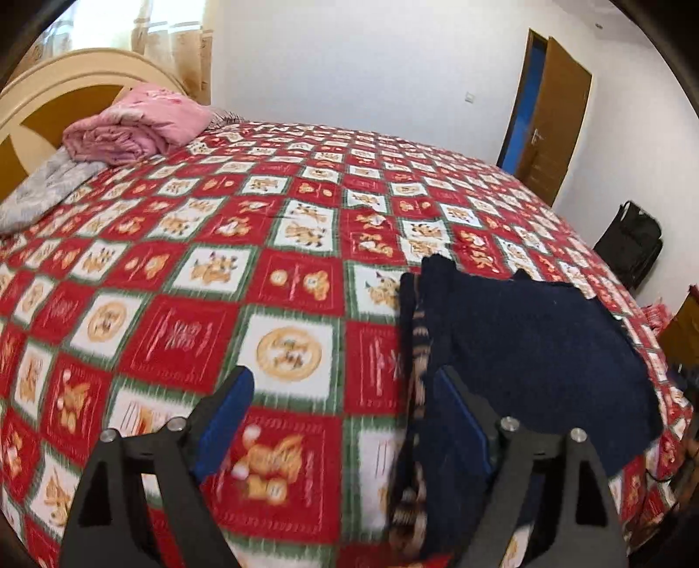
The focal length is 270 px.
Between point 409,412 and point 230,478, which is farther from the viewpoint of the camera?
point 409,412

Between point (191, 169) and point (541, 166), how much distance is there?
2559mm

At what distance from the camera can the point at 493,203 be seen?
23.13 inches

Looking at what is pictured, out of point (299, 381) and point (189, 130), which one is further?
point (189, 130)

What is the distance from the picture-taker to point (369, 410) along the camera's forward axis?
7.32 inches

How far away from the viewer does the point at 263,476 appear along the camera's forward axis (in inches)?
5.49

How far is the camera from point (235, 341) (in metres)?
0.208

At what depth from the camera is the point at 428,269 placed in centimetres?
26.5

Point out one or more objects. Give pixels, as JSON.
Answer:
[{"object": "tan patterned band", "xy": [420, 350]}, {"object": "grey cloth", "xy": [39, 192]}, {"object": "brown door", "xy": [555, 118]}, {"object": "cream headboard", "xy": [57, 83]}, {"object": "folded pink quilt", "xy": [136, 125]}, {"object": "black bag", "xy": [634, 245]}]

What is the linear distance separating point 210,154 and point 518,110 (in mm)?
2538

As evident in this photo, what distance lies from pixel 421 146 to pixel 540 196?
155.0 centimetres

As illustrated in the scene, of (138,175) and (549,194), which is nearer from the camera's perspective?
(138,175)

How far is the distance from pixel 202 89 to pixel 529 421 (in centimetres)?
207.6

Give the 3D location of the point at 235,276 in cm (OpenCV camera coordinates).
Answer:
(-11.1, -2.3, 26.3)

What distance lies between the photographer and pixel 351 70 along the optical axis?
142.7 centimetres

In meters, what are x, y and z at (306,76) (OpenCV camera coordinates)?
(-0.257, -1.604, 1.431)

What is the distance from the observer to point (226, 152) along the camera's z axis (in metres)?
0.624

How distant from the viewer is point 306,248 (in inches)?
12.64
